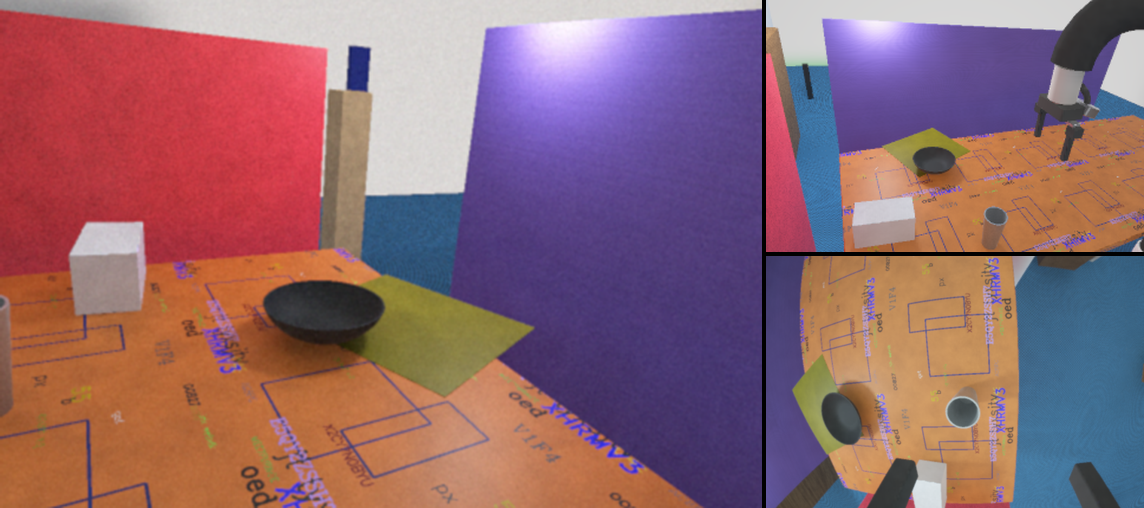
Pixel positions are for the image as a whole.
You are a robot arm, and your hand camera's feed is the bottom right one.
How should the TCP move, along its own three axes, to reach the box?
Left 142 millimetres, then down 314 millimetres, then forward 250 millimetres
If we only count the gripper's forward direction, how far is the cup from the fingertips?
316 millimetres
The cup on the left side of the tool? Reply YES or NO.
YES
